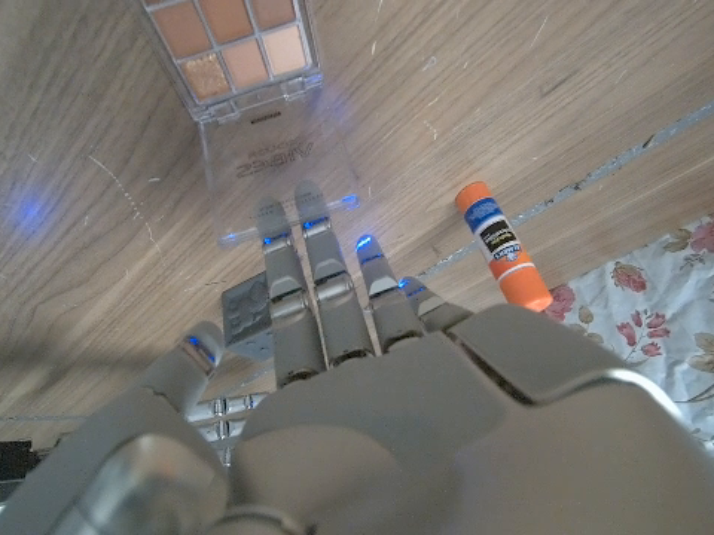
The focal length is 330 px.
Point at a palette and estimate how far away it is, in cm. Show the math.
Position in the image: (237, 43)
Endpoints: (167, 52), (311, 52)
Size in the image = 311 - 167 = 144 px
Physical size ~ 6.4 cm
Distance from the camera = focal length * physical size / size in the image = 330 * 6.4 / 144 = 14.7 cm
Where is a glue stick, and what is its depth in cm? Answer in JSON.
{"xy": [515, 272], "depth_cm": 23.8}
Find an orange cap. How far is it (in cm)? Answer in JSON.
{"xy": [475, 192], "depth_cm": 27.2}
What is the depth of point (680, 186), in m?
0.37
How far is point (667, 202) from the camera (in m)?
0.39
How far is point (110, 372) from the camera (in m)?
0.39
